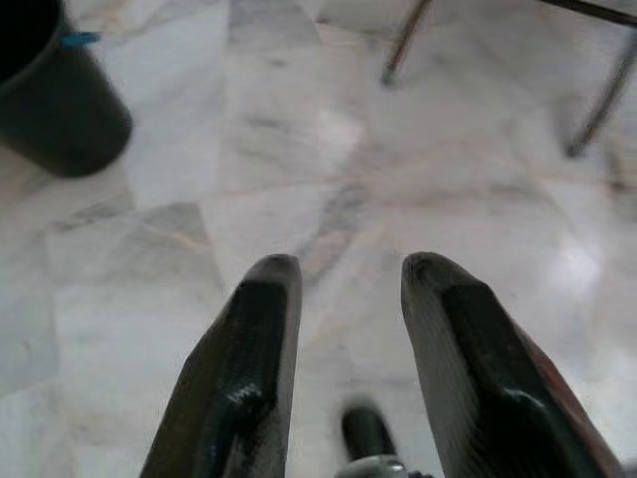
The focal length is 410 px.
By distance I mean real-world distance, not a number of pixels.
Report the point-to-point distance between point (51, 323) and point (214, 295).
339 millimeters
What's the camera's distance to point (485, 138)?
842 millimeters
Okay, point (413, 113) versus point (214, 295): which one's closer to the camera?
Point (214, 295)
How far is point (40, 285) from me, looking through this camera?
825 millimeters
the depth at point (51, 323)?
793 millimeters
